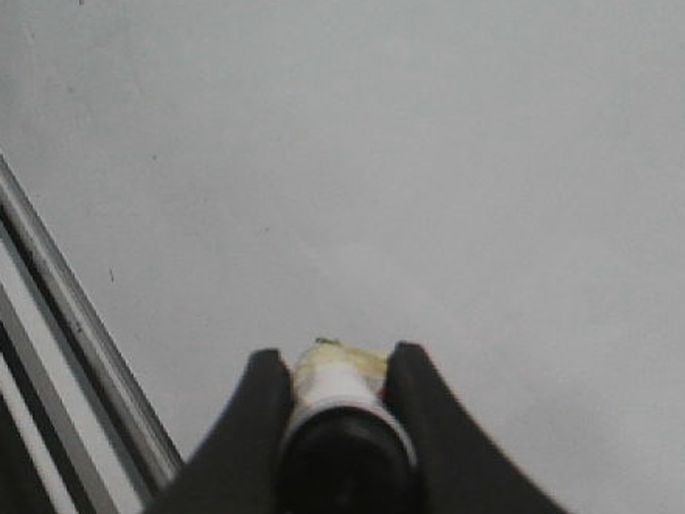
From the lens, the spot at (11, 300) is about 445 mm away.
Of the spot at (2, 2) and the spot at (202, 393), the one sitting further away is the spot at (2, 2).
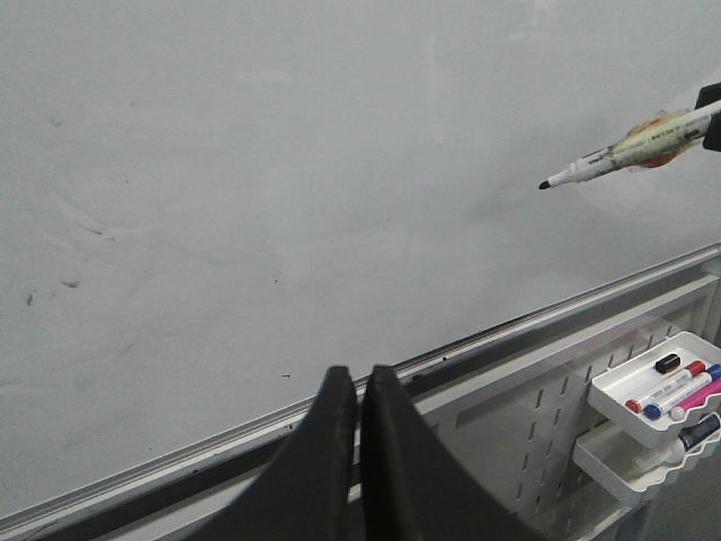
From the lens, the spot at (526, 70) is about 371 mm away.
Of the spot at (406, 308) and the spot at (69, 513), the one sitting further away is the spot at (406, 308).
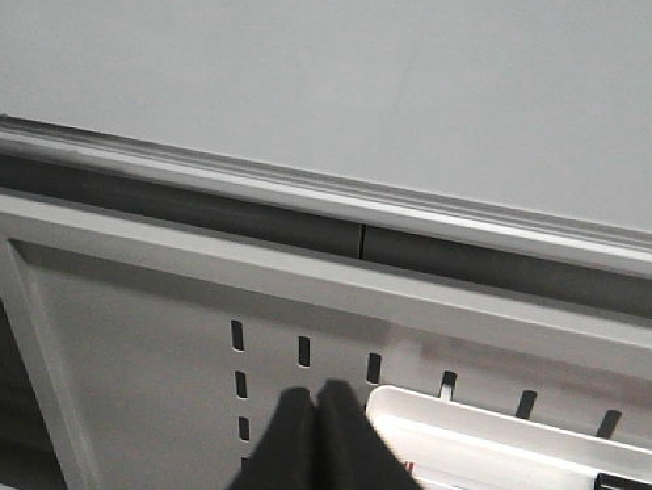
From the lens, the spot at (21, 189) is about 350 mm away.
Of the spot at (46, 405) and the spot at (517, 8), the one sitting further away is the spot at (46, 405).
